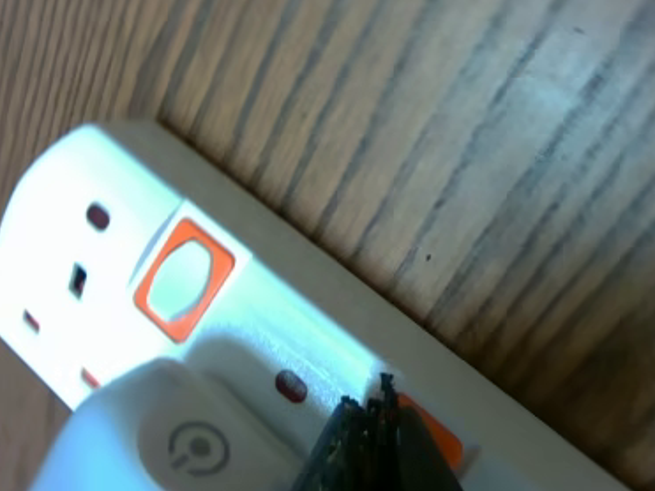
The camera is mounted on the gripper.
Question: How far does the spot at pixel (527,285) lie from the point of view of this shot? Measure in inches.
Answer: ~4.1 inches.

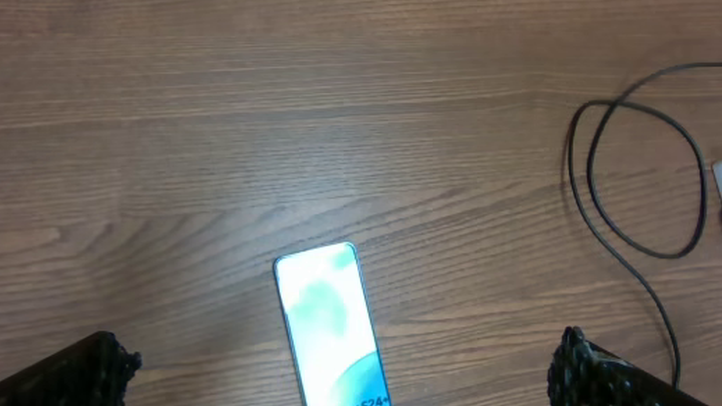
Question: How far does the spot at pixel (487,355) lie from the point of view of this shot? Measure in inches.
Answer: ~17.7 inches.

